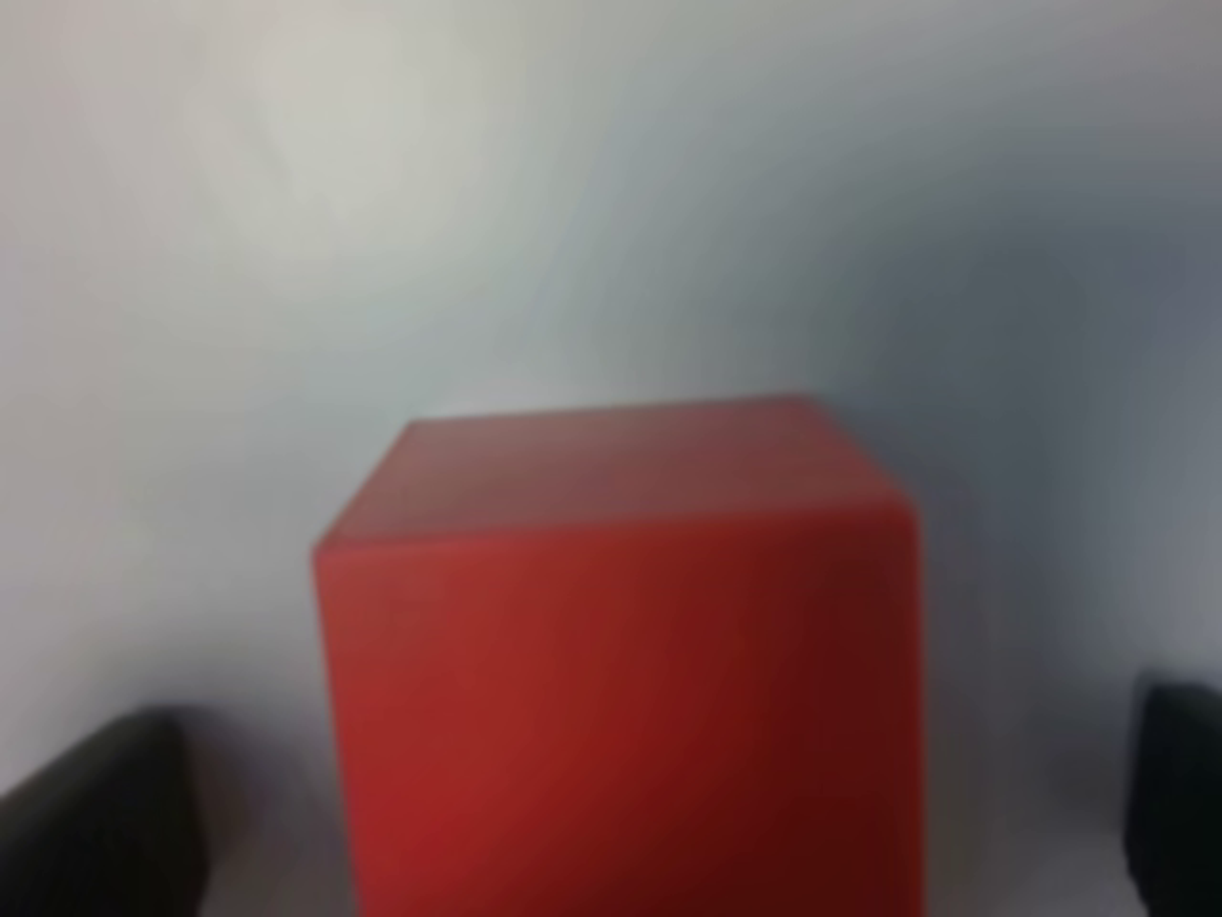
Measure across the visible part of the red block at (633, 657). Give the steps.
Physical size ≈ 4.2 cm
Endpoints: (327, 657), (919, 657)
Size in pixels = 919 - 327 = 592 px
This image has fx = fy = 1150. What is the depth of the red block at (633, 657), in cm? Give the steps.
Depth = focal length · physical size / size in pixels = 1150 · 4.2 / 592 = 8.2 cm
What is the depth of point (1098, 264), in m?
0.112
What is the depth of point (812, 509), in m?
0.081
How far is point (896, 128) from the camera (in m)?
0.107
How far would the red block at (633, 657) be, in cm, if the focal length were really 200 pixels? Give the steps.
Depth = focal length · physical size / size in pixels = 200 · 4.2 / 592 = 1.4 cm
